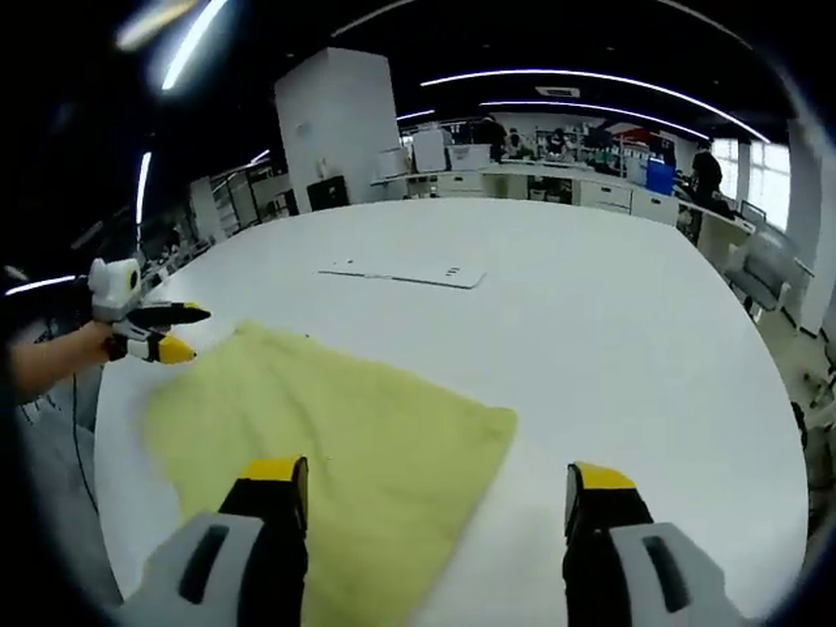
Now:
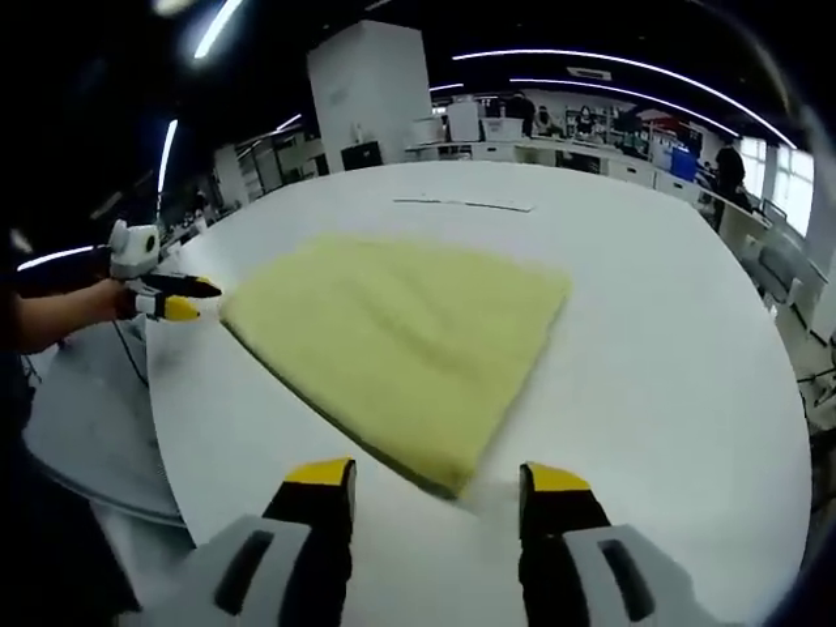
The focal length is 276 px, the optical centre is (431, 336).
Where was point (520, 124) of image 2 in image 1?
[488, 150]
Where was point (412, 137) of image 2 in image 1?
[378, 170]
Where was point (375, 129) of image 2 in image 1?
[340, 164]
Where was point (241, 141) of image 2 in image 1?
[215, 174]
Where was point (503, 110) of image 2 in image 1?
[472, 136]
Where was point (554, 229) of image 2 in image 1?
[506, 324]
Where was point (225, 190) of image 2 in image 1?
[201, 224]
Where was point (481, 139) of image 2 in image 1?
[447, 168]
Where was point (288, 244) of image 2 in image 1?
[202, 339]
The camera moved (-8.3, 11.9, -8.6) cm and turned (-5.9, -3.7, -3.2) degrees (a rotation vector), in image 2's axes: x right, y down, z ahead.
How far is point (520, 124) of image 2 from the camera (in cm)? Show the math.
Same point in image 1: (488, 150)
Lens distortion: too large to triangulate
Depth ~ 177.8 cm
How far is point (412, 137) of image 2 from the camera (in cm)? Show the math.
Same point in image 1: (378, 170)
Lens distortion: too large to triangulate
Depth ~ 216.8 cm
